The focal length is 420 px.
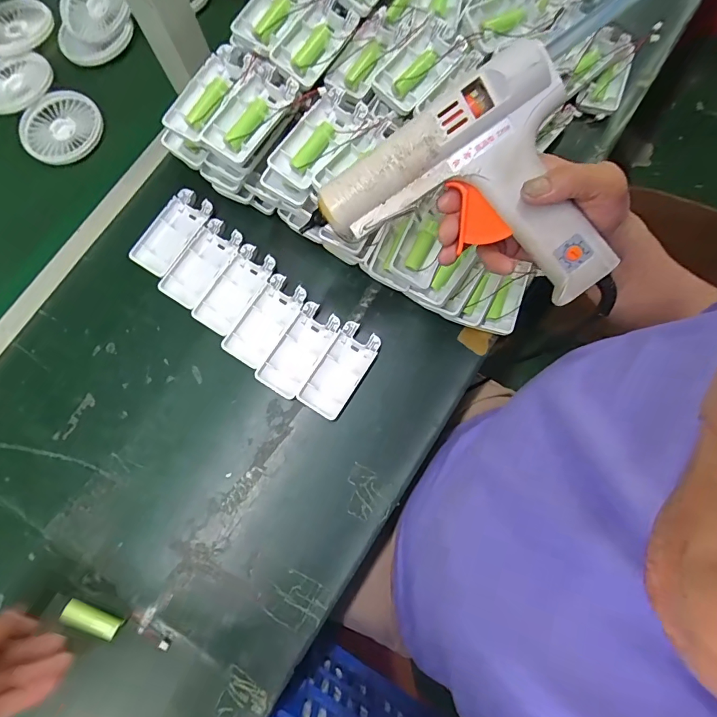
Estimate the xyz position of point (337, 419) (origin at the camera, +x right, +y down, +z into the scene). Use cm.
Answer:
(-2.0, 5.9, 40.8)

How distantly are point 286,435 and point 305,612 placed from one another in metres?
0.160

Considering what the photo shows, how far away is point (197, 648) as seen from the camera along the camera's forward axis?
0.382 m

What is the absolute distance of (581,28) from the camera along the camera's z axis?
0.479 meters

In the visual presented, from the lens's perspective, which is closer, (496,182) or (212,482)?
(496,182)

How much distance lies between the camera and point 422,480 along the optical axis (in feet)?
1.503

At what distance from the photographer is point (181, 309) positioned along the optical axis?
428 millimetres

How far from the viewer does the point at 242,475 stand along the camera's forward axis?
0.407 m

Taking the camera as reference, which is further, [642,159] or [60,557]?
[642,159]

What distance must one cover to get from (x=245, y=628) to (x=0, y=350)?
14.36 inches

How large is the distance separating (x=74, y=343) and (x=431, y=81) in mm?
429

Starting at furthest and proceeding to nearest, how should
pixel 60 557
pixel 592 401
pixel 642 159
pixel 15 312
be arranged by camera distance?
1. pixel 642 159
2. pixel 15 312
3. pixel 60 557
4. pixel 592 401

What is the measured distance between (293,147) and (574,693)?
39.8 centimetres

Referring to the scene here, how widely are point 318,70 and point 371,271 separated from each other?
184 mm

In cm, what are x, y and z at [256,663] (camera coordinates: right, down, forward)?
(-9.1, 27.3, 38.0)

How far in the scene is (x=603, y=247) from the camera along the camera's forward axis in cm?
28.6

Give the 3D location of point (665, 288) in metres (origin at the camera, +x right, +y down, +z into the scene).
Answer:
(0.249, -0.057, 0.345)

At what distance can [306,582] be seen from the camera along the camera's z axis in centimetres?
39.1

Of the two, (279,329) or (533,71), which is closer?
(533,71)

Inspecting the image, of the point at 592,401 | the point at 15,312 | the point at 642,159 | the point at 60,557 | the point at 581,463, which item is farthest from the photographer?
the point at 642,159

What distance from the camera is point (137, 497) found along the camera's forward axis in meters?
0.403

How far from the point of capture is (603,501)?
216 millimetres

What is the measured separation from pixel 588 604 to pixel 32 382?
0.492 m
